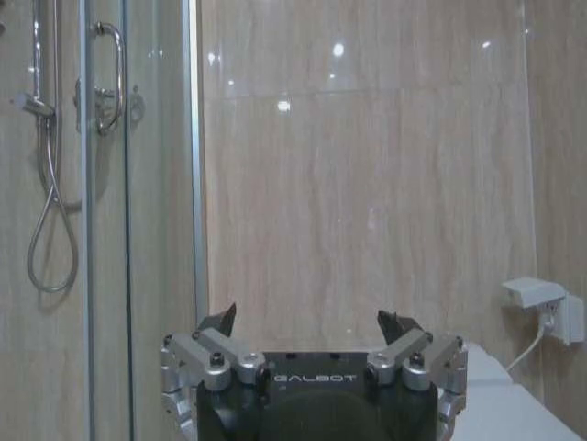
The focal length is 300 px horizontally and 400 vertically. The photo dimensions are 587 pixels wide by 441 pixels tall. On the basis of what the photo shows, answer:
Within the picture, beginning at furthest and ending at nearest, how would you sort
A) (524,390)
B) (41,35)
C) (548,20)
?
(41,35), (548,20), (524,390)

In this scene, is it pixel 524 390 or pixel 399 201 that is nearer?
pixel 524 390

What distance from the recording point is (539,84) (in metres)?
0.947

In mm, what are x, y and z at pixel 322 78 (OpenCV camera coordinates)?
(88, -366, 999)

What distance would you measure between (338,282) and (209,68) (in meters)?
0.697

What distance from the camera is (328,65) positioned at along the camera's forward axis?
1.000 meters

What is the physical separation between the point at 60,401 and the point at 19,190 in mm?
553

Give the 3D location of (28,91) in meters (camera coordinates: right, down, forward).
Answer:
(-0.907, -0.339, 1.014)

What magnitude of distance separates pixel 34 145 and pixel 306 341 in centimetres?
106.7

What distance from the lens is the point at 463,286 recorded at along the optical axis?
3.249ft

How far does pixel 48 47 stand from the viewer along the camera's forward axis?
1.021 metres

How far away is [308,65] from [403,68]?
0.316 meters

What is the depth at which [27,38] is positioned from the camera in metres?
1.027

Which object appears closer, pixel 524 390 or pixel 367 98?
pixel 524 390

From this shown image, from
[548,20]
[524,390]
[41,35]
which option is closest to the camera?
[524,390]

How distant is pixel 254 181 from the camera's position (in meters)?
1.003

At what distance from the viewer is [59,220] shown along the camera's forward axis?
1010 millimetres

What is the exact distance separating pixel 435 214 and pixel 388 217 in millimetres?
159

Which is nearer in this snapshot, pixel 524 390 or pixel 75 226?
pixel 524 390

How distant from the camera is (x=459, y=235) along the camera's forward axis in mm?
997

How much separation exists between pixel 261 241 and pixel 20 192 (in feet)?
2.770

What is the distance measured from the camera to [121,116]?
614 mm

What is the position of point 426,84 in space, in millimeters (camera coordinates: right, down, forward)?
(437, -352, 994)
